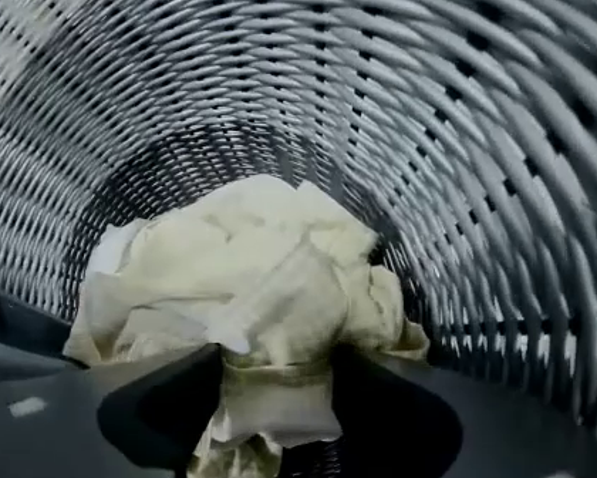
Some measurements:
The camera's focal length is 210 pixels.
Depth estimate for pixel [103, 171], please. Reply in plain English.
Close to 17.7 cm.
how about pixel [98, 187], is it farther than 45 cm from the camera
No
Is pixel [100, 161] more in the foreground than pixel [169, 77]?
No
